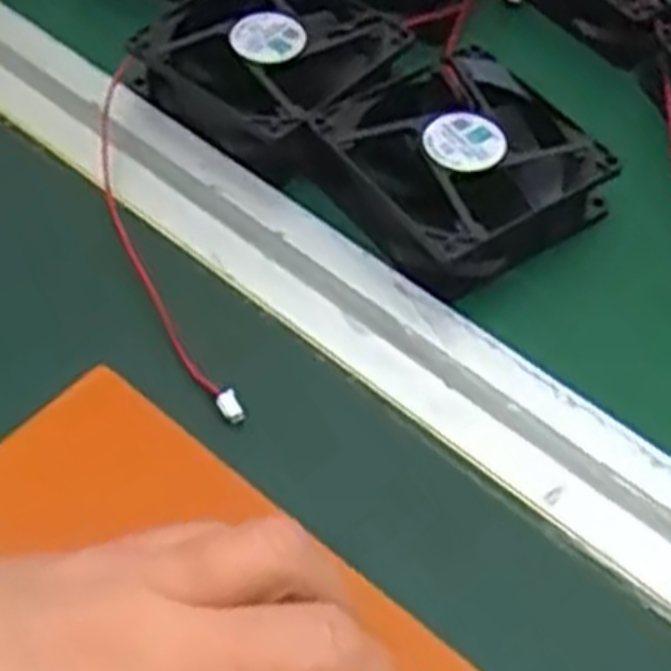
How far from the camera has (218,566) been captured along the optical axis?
244mm

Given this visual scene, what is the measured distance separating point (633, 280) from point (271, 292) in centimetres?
13.4

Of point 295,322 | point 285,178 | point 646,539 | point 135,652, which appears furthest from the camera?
point 285,178

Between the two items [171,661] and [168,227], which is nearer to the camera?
[171,661]

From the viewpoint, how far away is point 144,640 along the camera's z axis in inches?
9.09

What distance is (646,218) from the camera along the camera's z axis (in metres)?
0.427

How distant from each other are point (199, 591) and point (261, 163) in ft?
0.713

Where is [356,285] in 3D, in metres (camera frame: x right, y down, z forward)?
(0.007, -0.017, 0.393)

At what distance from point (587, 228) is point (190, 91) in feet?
0.509

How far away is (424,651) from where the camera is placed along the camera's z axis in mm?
263

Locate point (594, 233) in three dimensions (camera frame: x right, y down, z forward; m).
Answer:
(0.093, -0.037, 0.427)

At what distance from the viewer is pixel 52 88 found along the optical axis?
53.5cm

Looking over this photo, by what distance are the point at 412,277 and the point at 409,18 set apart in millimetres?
121

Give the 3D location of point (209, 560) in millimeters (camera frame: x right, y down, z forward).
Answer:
(-26, 46, 245)

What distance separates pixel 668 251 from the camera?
16.82 inches

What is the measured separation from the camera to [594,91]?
0.458 m

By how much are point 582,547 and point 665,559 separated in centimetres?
2.3

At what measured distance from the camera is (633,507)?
35.1cm

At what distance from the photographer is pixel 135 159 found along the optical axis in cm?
42.6

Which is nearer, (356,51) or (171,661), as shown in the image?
(171,661)

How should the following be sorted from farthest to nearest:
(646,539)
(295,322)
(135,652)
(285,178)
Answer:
1. (285,178)
2. (295,322)
3. (646,539)
4. (135,652)

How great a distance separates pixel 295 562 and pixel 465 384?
138 millimetres

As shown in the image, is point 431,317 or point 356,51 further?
point 356,51
